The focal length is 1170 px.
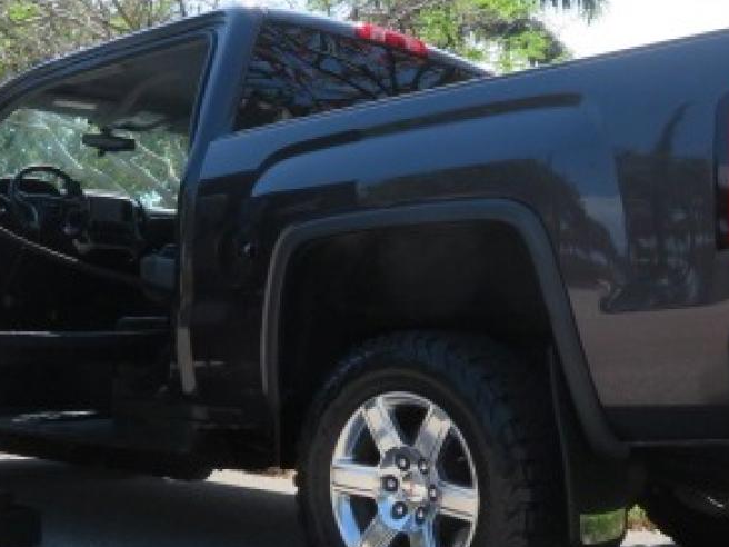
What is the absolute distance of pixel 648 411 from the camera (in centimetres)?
293

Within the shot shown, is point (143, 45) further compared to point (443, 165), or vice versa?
point (143, 45)

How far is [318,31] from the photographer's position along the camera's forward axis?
463 cm

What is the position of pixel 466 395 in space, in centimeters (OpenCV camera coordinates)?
(28, 34, 324)

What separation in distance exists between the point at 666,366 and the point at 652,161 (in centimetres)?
50

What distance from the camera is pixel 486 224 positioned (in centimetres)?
330

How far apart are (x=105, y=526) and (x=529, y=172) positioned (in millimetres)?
3078

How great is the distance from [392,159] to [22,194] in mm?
2675

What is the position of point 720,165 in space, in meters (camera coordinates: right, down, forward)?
(0.84, -0.26, 2.79)

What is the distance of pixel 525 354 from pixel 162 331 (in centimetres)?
170

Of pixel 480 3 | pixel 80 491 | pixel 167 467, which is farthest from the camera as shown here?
pixel 480 3

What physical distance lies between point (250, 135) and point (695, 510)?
227cm

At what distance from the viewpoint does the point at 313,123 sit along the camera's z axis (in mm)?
3773

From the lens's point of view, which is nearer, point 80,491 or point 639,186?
point 639,186

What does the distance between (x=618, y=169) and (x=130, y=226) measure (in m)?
3.17

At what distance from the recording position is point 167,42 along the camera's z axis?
4604 millimetres

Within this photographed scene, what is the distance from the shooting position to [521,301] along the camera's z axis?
357 centimetres

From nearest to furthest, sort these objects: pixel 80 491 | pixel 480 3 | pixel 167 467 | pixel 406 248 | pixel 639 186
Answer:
pixel 639 186, pixel 406 248, pixel 167 467, pixel 80 491, pixel 480 3

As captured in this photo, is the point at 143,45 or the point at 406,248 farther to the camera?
the point at 143,45

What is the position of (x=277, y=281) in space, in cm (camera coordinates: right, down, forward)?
(-28, 3, 377)

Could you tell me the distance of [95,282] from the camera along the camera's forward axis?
573 cm

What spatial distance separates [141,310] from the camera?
5622 millimetres

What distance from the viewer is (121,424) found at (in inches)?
177
